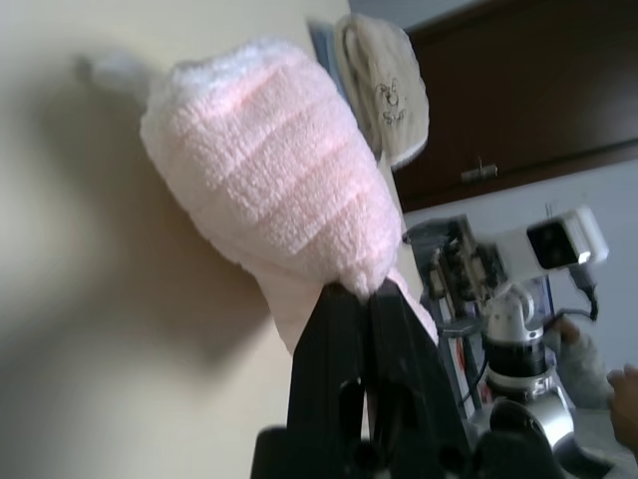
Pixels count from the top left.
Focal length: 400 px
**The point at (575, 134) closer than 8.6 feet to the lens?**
yes

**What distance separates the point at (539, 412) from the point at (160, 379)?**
1.0 feet

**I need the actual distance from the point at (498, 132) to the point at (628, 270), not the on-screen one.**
2.3 feet

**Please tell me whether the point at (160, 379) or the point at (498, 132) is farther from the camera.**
the point at (498, 132)

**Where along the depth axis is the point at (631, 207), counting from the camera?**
4.5 feet

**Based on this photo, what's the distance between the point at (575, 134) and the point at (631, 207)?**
1.1 feet

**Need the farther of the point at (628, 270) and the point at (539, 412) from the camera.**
the point at (628, 270)

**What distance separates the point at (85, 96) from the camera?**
0.5 feet

